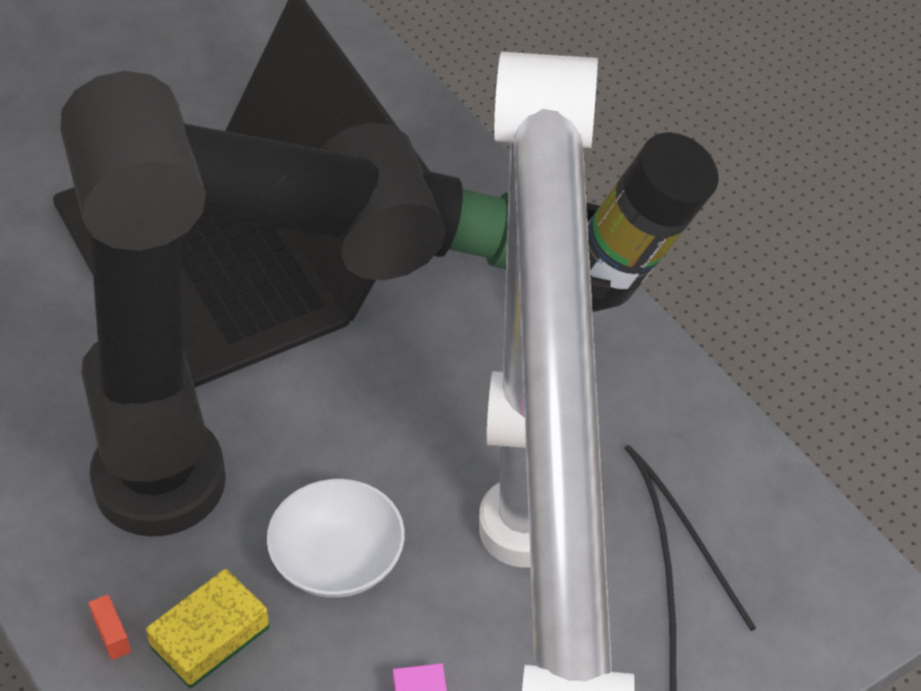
From the camera, how far is the bowl seen at (335, 537)? No need to be exact. Reply in plain English.
In camera coordinates, the bowl seen at (335, 537) has a depth of 1.8 m.
Tell me the distance between the camera and point (317, 139). No need to be exact. Reply in plain English.
The camera is separated from point (317, 139) by 2.1 m.
Could you work out the distance between the bottle seen at (648, 212) and the bowl seen at (335, 537)? No need to be exact. Reply in plain English.
The distance from the bottle seen at (648, 212) to the bowl seen at (335, 537) is 0.4 m.
how far the sponge seen at (208, 628) from point (192, 260)
No need to be exact. Reply in plain English.
The 3D distance between the sponge seen at (208, 628) and point (192, 260) comes to 0.5 m.
Give me the range from the camera to the bottle seen at (648, 212). No need to be exact. Reply in plain English.
Along the camera's viewing axis, the bottle seen at (648, 212) is 1.7 m out.
Please tell me the depth of point (617, 269) as seen from the camera. No need to be exact. Reply in plain English.
Point (617, 269) sits 1.8 m from the camera.
Find the distance between the sponge seen at (208, 628) and the camera. No need to be exact. Reply in plain English.
The depth of the sponge seen at (208, 628) is 1.7 m.
What is the distance between the block seen at (110, 627) and point (748, 616), measured point to point? No need to be exact. Reply in plain English.
Measured in 3D, the distance from the block seen at (110, 627) to point (748, 616) is 0.6 m.
